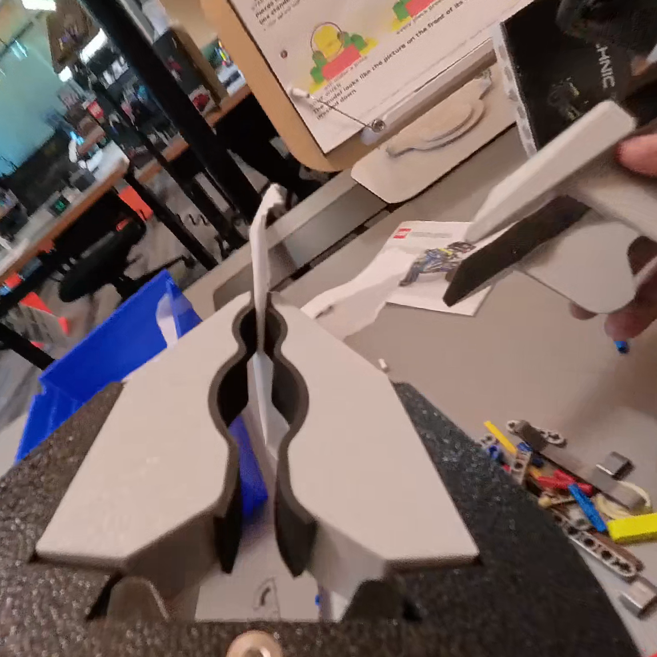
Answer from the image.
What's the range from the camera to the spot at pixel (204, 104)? 59.7 in or so.
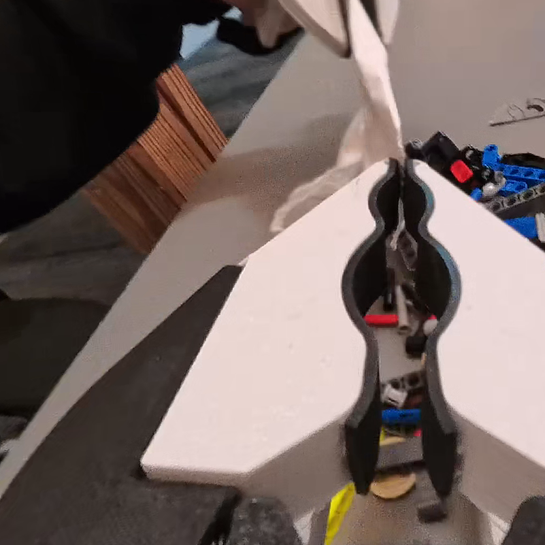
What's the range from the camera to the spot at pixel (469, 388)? 2.8 in or so.
